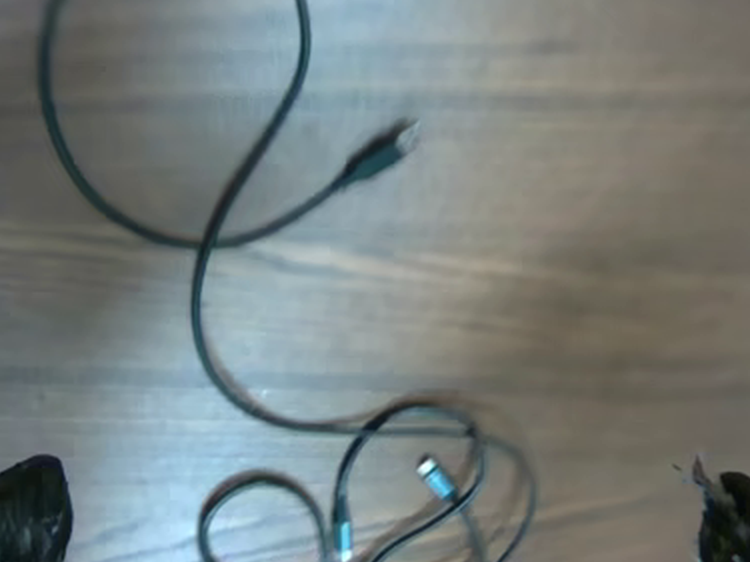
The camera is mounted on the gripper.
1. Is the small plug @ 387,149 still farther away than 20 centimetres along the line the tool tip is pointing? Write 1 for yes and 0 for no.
1
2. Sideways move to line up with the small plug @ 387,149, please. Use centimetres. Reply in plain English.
0.4 centimetres to the left, approximately.
